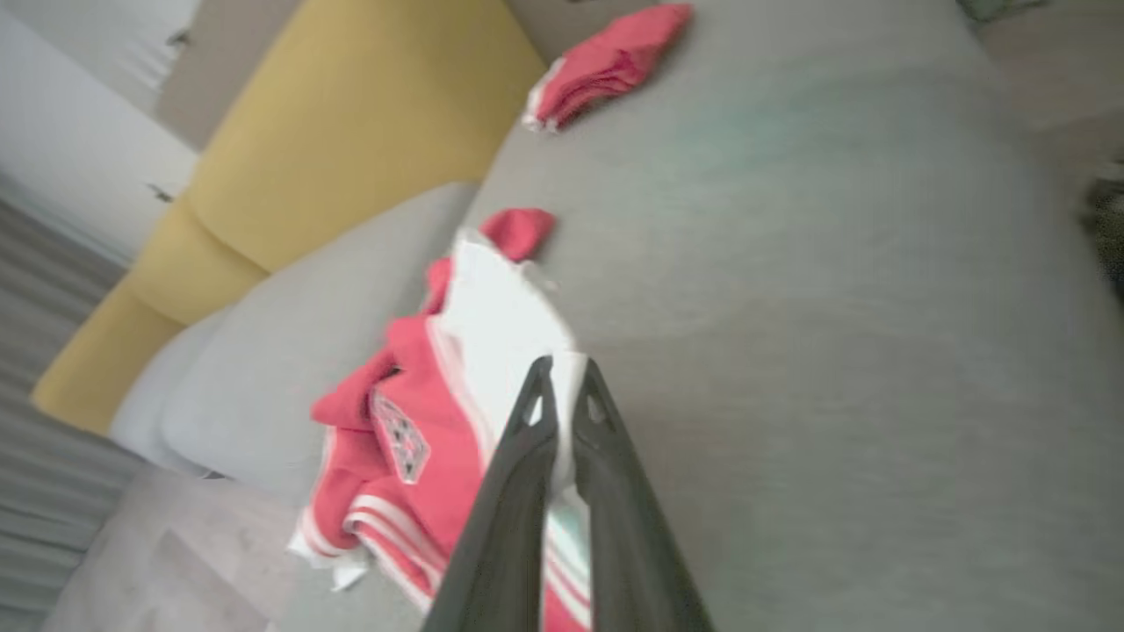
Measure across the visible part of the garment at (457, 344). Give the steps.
True span ~ 30.4 cm
Endpoints: (335, 573), (530, 209)
Span in pixels = sqrt((530 - 335)**2 + (573 - 209)**2) = 413 px
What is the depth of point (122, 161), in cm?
162.0
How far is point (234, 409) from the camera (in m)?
0.73
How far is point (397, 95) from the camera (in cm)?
71.8
